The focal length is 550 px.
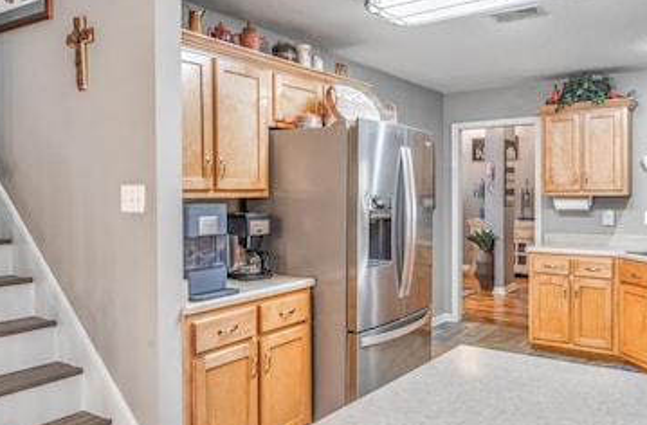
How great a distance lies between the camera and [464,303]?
253 inches

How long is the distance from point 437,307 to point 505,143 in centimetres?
315

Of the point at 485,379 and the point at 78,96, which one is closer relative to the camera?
the point at 485,379

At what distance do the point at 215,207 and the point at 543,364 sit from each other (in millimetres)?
1718

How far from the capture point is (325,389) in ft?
10.0

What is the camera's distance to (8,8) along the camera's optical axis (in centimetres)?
295

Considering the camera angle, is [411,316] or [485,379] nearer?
[485,379]

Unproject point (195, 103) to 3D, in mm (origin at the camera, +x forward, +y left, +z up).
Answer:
(2697, 609, 529)

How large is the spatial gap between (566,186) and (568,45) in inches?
55.0

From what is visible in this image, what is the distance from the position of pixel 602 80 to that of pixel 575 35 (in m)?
1.20

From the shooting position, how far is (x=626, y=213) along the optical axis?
458 centimetres

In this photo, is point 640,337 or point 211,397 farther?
point 640,337

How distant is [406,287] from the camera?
3.31 m

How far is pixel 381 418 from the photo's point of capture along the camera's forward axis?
102 centimetres

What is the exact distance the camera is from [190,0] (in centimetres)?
309

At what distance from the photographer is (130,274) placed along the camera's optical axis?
2.40 metres

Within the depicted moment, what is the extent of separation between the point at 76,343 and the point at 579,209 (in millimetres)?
4132

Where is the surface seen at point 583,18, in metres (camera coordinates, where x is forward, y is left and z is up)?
(3.16, -1.56, 1.16)

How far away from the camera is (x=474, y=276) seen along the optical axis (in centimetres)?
790

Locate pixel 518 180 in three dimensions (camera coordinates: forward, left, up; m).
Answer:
(8.16, -2.98, 0.48)

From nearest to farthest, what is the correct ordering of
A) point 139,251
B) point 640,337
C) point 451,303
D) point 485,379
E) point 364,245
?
point 485,379, point 139,251, point 364,245, point 640,337, point 451,303

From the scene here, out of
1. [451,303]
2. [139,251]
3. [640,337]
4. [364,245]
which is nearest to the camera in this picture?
[139,251]

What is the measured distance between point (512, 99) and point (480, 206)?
361cm
